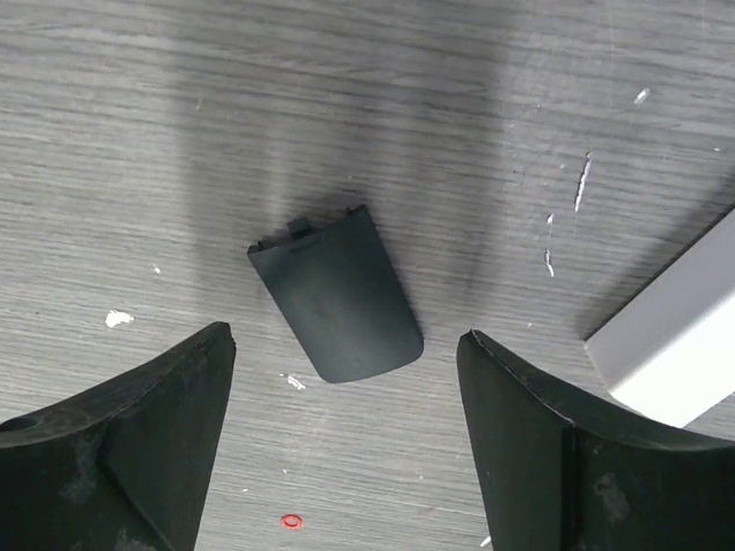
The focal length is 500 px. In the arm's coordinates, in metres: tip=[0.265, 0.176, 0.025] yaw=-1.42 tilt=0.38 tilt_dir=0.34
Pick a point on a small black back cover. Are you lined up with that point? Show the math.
Small black back cover: at (325, 272)
Where the gripper would land: (347, 314)
Error right in the picture ~ -0.007 m
Error up in the picture ~ 0.015 m
Picture right, in the arm's axes = (cos(yaw), sin(yaw)) = (cos(-1.42), sin(-1.42)) = (0.150, -0.989)
Picture up, in the arm's axes = (-sin(yaw), cos(yaw)) = (0.989, 0.150)
Move = error right * picture right + error up * picture up = -0.007 * (0.150, -0.989) + 0.015 * (0.989, 0.150) = (0.014, 0.009) m
Goal = tip + move = (0.265, 0.176) + (0.014, 0.009) = (0.279, 0.185) m
Length of the move = sqrt(0.014**2 + 0.009**2) = 0.017 m
Lined up (within 0.02 m)? 0.017 < 0.02, so yes
